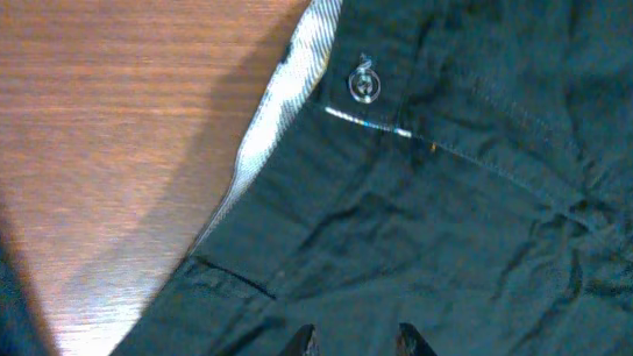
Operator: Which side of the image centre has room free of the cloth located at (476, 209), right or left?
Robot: Left.
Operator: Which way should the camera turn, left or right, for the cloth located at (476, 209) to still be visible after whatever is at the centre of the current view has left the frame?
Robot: Right.
